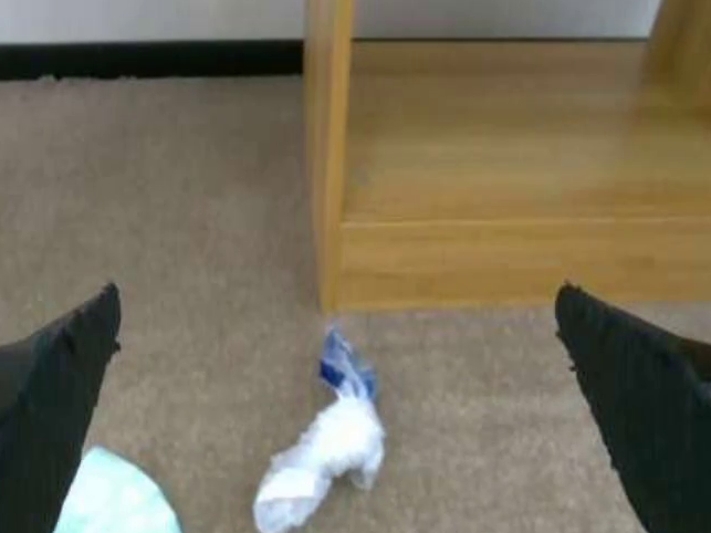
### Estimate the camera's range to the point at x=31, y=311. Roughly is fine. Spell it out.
five hundred sixty-two millimetres

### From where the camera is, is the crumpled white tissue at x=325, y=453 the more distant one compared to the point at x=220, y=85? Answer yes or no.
no

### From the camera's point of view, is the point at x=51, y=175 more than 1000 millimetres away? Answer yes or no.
no

